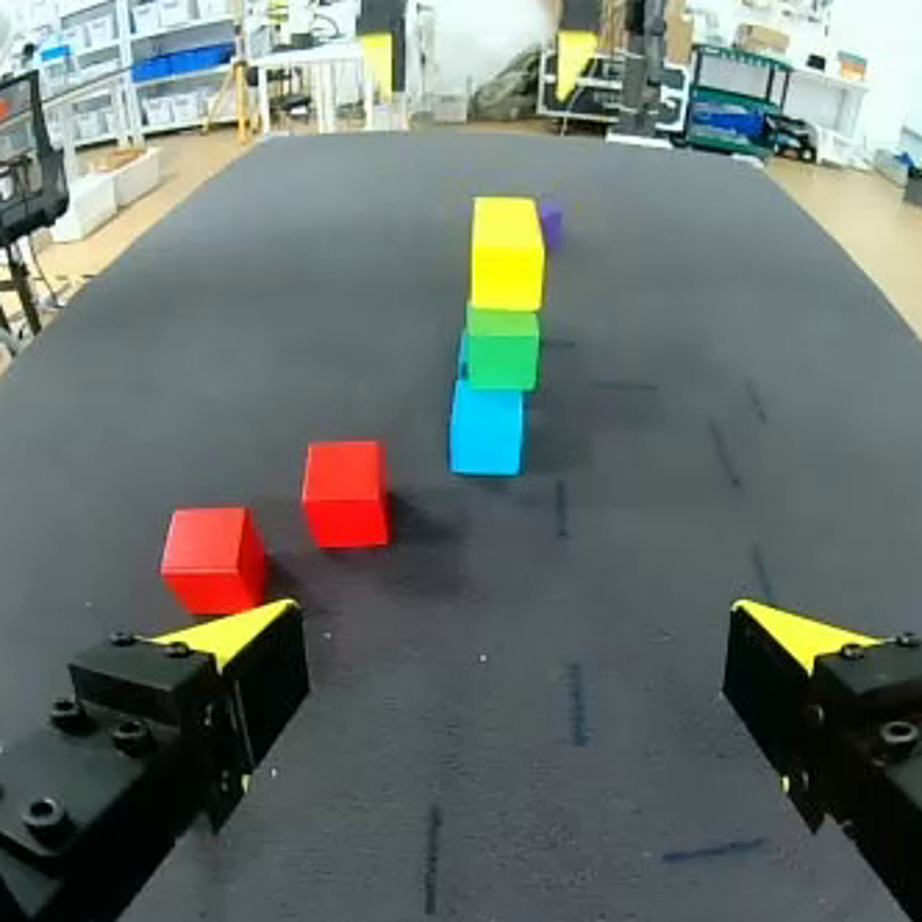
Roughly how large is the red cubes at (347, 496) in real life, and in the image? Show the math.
Actual span ≈ 4.2 cm
Edge pixels: (347, 442), (347, 548)
Span in pixels = 548 − 442 = 106 px
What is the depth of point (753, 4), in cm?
339.0
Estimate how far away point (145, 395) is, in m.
0.281
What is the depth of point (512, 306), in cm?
25.1
